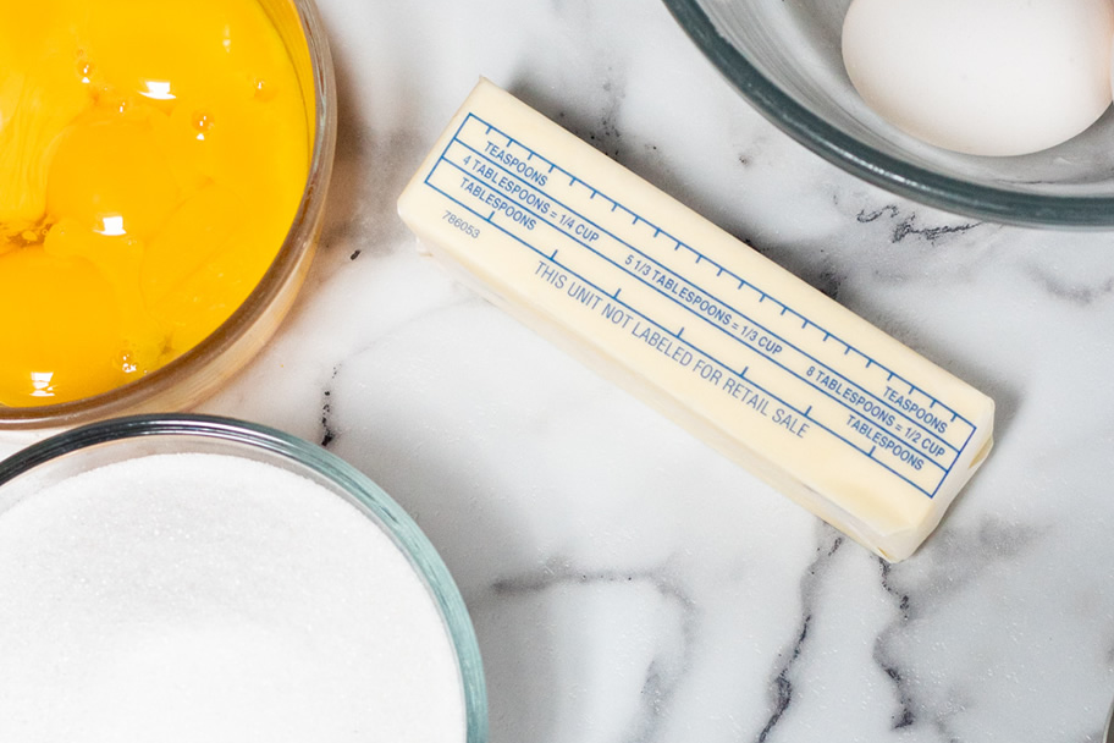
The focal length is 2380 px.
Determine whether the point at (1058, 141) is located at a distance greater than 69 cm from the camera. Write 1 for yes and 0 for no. 0
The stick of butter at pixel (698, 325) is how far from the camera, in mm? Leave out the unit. 476
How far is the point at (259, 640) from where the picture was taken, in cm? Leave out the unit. 46.4
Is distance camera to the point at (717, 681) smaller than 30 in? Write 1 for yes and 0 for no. 1
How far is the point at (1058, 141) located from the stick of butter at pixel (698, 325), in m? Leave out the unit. 0.080
